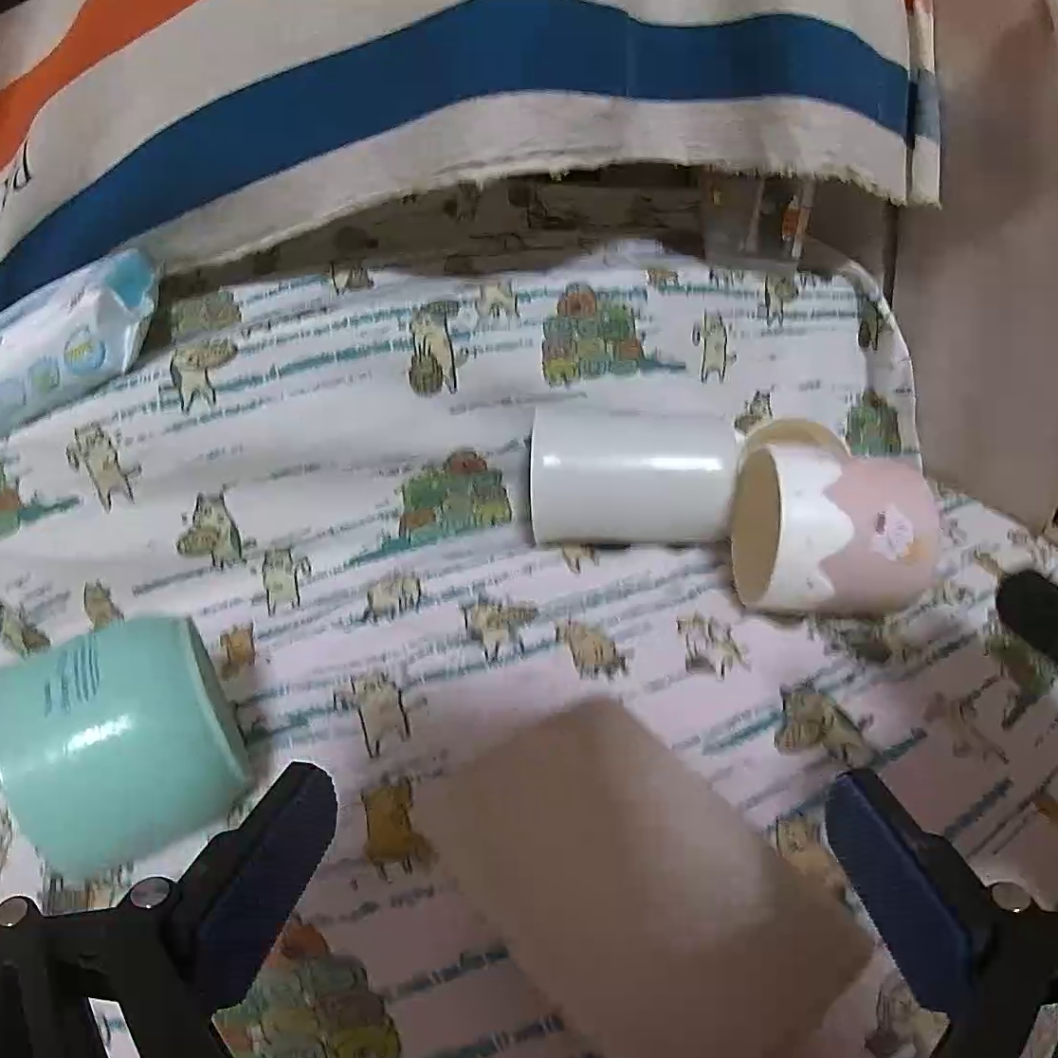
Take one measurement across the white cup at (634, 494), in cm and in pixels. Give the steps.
Actual span ≈ 7.2 cm
Endpoints: (633, 543), (636, 415)
Span in the image = √((636 - 633)² + (543 - 415)²) = 128 px
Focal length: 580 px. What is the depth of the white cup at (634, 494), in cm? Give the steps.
Depth = focal length × actual span / span in the image = 580 × 7.2 / 128 = 32.6 cm
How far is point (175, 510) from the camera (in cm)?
26.7
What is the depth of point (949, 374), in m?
0.40
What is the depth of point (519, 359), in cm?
31.7
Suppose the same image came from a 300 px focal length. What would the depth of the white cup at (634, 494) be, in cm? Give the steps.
Depth = focal length × actual span / span in the image = 300 × 7.2 / 128 = 16.9 cm
